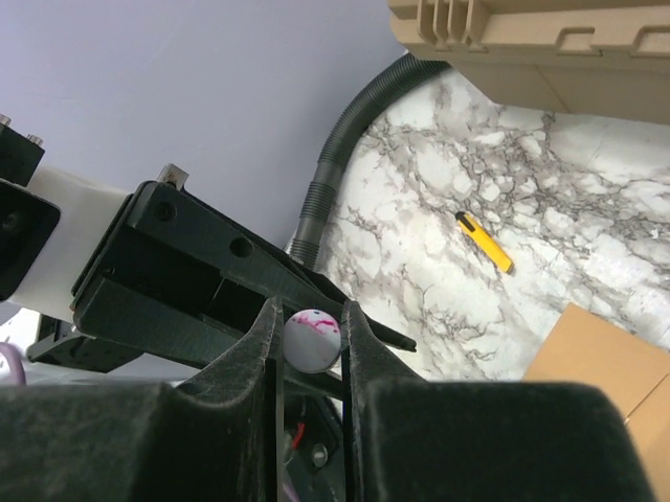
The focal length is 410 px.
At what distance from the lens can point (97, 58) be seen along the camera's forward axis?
0.520 meters

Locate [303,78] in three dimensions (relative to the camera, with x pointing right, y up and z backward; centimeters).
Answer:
(-5.7, 28.2, -65.8)

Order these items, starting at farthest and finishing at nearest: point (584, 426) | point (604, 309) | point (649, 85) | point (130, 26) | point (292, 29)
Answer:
1. point (292, 29)
2. point (130, 26)
3. point (604, 309)
4. point (649, 85)
5. point (584, 426)

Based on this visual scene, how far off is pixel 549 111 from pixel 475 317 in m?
0.250

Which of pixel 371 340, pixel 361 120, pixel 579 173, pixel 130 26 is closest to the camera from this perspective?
pixel 371 340

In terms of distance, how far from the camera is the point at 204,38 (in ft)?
1.846

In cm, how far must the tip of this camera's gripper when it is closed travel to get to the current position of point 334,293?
6.9

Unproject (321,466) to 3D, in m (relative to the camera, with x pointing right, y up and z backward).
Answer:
(-0.023, -0.298, -0.571)

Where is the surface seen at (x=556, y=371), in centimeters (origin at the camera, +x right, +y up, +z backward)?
(21.1, -11.4, -39.3)

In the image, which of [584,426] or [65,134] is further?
[65,134]

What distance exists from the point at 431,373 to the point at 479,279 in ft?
0.414

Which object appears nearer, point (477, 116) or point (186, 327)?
point (186, 327)

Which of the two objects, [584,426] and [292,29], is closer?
[584,426]

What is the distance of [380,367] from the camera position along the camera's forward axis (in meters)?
0.084

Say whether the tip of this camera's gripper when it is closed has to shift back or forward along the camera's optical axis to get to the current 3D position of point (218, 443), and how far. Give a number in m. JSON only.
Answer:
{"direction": "back", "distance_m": 0.098}

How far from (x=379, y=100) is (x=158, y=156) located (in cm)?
35.2

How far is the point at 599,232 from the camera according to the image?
0.397 meters

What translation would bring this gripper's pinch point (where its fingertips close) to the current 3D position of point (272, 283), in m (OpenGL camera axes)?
(-0.021, 0.007, -0.019)

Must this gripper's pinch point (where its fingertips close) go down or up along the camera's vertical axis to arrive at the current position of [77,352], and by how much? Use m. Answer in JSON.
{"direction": "down", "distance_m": 0.047}

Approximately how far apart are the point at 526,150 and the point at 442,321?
0.224m

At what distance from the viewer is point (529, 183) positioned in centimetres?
46.1

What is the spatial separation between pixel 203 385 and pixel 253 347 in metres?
0.024

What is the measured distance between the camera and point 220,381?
0.251ft

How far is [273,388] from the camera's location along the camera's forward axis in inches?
3.15

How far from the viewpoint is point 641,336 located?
1.159 ft

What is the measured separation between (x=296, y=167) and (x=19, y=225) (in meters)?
0.615

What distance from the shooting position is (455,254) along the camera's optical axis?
507 millimetres
